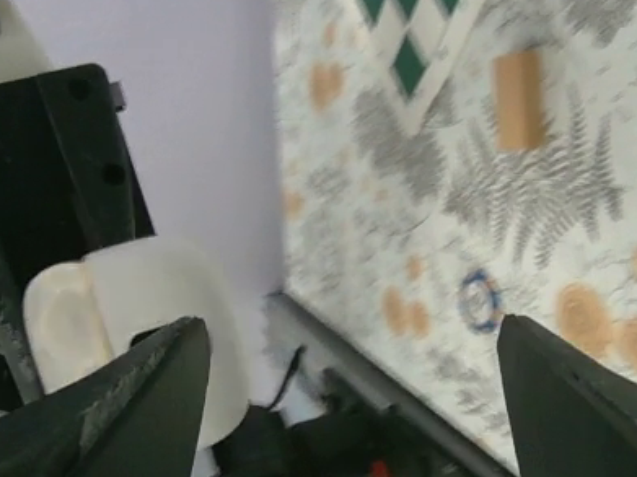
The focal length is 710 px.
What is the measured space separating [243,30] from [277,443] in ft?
1.567

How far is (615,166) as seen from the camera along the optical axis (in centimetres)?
31.8

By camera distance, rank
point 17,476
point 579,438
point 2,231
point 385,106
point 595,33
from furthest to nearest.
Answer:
point 385,106
point 595,33
point 2,231
point 579,438
point 17,476

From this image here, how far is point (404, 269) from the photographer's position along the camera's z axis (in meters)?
0.530

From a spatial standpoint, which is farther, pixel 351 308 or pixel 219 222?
pixel 219 222

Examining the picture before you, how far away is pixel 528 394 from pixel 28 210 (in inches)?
7.31

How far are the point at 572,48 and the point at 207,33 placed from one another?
54.8 centimetres

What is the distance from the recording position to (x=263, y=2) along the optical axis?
81.4cm

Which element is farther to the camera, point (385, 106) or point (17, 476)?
point (385, 106)

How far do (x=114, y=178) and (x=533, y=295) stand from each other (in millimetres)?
244

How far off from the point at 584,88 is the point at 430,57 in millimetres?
140

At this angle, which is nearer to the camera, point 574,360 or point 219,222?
point 574,360

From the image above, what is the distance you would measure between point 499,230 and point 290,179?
1.203ft

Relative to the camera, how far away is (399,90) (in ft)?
1.620

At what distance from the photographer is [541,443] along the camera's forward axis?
0.360 ft

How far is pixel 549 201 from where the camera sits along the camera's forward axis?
14.31 inches

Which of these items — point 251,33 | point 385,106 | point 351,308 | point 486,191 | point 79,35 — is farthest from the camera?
point 251,33

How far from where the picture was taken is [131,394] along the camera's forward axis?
10.1 centimetres

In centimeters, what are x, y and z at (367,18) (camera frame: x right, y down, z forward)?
(3.7, -16.4, 52.6)

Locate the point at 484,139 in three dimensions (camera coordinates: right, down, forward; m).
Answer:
(0.098, -0.059, 0.411)

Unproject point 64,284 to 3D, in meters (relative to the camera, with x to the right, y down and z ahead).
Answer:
(-0.061, 0.011, 0.172)

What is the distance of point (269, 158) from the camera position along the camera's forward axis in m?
0.860

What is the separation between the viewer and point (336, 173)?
0.627 m
